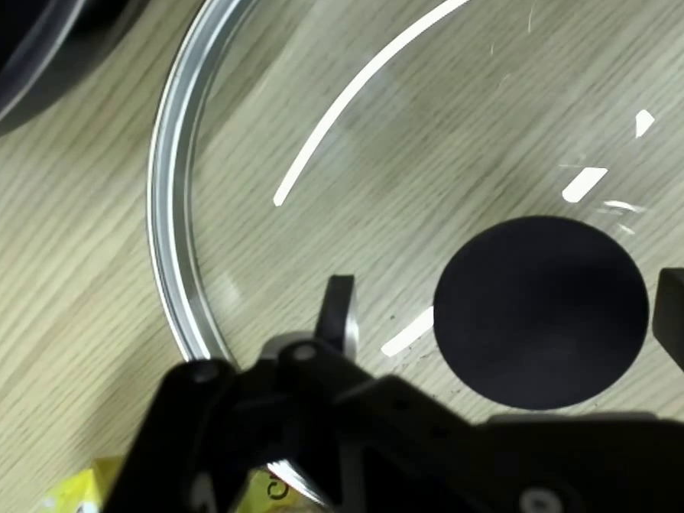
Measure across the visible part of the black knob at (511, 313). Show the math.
Actual span: about 5.7 cm
Edge pixels: (433, 313), (649, 313)
Apparent span = 649 - 433 = 216 px
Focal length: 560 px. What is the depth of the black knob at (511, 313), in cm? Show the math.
Depth = focal length * actual span / apparent span = 560 * 5.7 / 216 = 14.8 cm
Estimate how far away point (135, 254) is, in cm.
23.3
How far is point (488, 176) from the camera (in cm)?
21.0
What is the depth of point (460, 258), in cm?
15.1
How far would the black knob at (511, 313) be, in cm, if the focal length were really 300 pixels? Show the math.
Depth = focal length * actual span / apparent span = 300 * 5.7 / 216 = 7.9 cm
